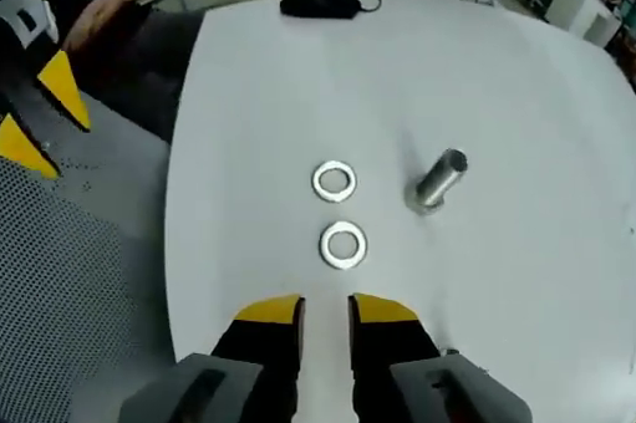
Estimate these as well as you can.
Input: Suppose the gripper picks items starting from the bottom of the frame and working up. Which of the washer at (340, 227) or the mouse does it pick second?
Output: The mouse.
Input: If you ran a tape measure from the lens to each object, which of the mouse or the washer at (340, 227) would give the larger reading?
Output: The mouse.
